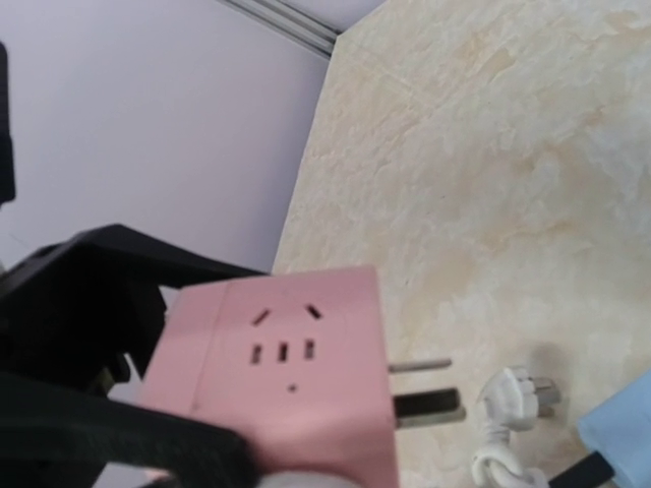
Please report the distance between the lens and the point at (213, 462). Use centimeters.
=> The camera is 9.6 centimeters from the point at (213, 462).
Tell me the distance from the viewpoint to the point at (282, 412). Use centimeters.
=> The camera is 10.3 centimeters from the point at (282, 412).
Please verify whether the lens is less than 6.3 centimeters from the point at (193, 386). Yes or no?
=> no
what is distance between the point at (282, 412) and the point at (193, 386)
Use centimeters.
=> I get 2.4 centimeters.
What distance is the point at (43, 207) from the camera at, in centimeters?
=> I'd say 56.0 centimeters.
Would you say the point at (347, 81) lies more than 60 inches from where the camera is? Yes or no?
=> no
